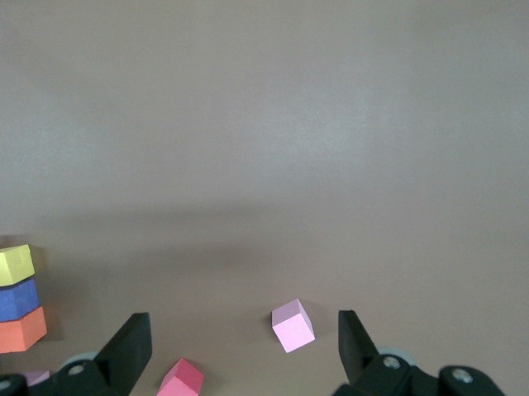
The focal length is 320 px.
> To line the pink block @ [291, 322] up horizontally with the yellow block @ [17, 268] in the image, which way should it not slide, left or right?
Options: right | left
right
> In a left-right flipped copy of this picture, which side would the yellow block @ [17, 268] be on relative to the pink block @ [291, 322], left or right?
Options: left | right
right
